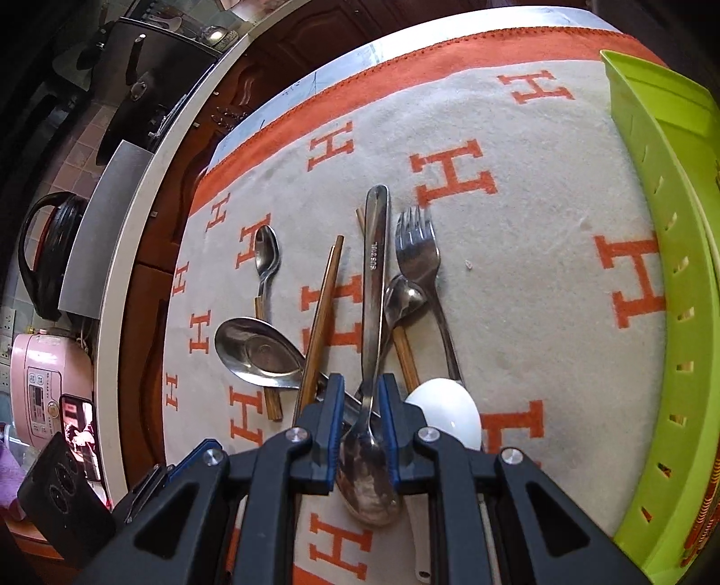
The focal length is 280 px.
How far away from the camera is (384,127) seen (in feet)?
0.571

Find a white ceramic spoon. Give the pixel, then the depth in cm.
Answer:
(446, 412), 10.1 cm

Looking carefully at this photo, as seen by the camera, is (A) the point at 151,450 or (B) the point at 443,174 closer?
(B) the point at 443,174

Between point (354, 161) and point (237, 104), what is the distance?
2.039 feet

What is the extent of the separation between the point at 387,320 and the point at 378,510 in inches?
3.88

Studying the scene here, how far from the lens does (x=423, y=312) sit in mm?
133

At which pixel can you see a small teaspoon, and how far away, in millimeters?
[267,257], 197 millimeters

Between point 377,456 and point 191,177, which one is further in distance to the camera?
point 191,177

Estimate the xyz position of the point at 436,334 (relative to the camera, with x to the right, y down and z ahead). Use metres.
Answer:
(0.036, 0.011, 0.127)

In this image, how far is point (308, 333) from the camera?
6.65 inches

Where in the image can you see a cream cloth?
(531,288)

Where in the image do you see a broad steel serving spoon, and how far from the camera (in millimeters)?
(257, 351), 166 millimeters

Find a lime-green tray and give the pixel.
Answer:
(670, 286)

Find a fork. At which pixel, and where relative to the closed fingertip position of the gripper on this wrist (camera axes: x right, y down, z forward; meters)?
[419, 252], offset (0.025, -0.062, -0.009)

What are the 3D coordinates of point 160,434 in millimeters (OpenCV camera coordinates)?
(-350, 217, 350)

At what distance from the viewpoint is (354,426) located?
0.407ft

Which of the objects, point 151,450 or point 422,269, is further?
point 151,450

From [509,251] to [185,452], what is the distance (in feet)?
1.163

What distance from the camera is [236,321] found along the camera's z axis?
159 mm

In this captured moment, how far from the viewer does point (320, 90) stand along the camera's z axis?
24.8cm

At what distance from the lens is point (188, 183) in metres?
0.428

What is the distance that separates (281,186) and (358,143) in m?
0.081

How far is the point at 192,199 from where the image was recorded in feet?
1.448
